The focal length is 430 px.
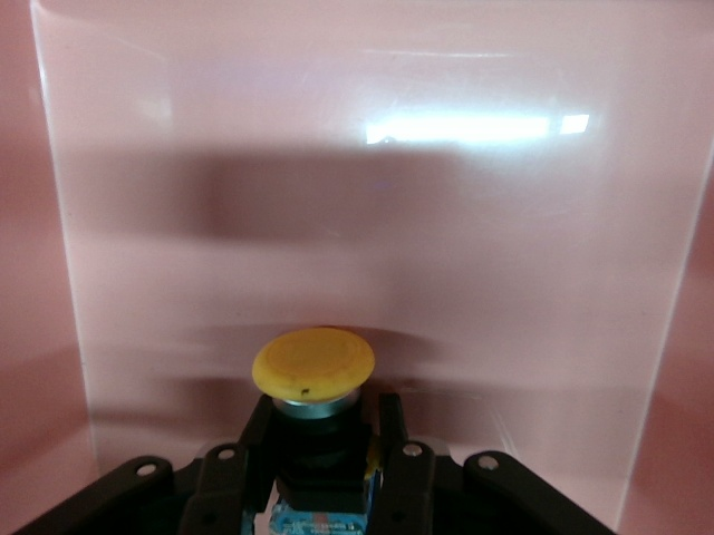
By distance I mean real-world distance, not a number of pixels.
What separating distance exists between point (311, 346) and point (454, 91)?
0.094m

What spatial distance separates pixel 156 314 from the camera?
161 millimetres

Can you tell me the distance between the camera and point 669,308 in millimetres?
144

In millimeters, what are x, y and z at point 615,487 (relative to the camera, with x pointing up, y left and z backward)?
(-83, -97, -163)

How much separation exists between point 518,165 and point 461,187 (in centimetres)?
1.9

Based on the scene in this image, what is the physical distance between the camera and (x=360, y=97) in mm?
136

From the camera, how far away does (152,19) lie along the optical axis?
13.4cm

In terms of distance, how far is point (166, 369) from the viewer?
16.6 cm

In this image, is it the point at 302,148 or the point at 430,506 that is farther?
the point at 302,148

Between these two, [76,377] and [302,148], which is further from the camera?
[76,377]

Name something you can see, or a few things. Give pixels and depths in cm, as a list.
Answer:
- cap [311, 365]: 13.8 cm

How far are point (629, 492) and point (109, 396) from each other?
0.204 metres

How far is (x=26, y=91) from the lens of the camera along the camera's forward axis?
0.456 ft

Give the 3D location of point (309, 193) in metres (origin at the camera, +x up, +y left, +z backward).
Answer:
(0.025, 0.017, -0.145)

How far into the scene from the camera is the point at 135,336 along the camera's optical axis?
0.164 m

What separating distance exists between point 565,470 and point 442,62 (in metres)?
0.153

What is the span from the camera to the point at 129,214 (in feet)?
0.497
